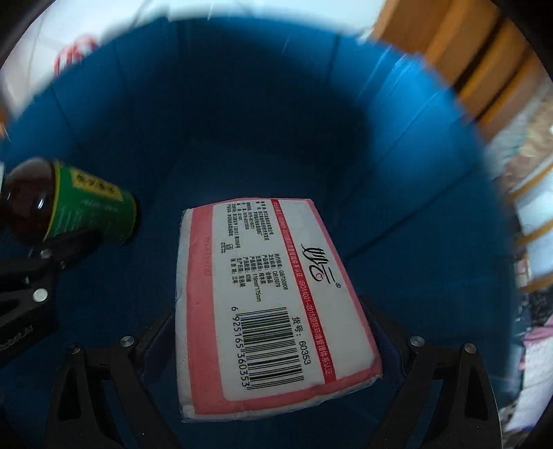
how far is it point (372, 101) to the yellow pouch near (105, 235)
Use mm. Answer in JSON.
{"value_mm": null}

